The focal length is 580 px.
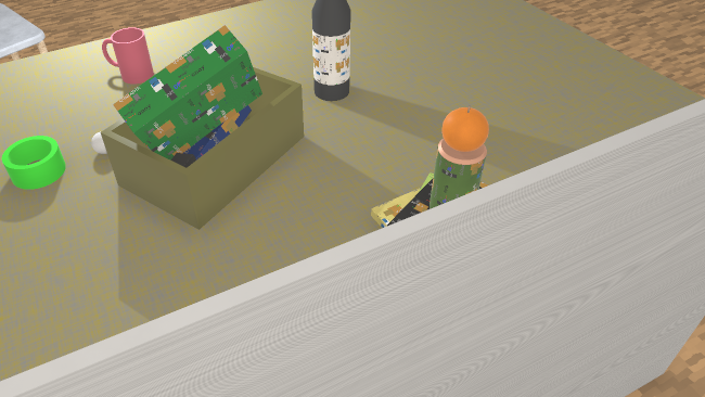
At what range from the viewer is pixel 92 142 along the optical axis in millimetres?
1057

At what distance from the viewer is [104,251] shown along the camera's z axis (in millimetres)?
907

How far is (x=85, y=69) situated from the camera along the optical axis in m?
1.305

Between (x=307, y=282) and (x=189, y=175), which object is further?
(x=189, y=175)

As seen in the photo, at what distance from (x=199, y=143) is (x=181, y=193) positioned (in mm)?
125

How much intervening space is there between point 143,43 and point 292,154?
0.446 metres

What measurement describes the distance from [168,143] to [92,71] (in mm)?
519

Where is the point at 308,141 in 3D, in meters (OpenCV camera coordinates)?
(-0.087, -0.111, 1.121)

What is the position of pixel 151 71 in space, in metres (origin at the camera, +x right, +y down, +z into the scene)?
(-0.457, -0.289, 1.276)

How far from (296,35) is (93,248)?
0.767 meters

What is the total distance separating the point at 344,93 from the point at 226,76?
1.248 feet

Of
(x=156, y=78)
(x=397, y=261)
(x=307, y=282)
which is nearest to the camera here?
(x=307, y=282)

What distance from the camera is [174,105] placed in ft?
2.803

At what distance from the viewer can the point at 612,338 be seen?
3.952 feet

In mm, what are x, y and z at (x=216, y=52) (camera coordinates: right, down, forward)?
(-209, -224, 871)

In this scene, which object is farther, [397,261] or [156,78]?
[156,78]

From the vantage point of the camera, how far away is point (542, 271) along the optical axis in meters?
0.839

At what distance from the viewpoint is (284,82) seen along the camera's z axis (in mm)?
1053

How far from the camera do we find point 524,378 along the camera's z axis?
1.089 metres

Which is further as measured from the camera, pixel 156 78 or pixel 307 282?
pixel 156 78

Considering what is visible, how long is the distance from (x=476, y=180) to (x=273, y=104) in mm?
383

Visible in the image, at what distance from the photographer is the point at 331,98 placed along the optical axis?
1217 mm

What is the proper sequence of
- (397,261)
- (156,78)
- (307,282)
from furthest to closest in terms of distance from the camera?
1. (156,78)
2. (397,261)
3. (307,282)
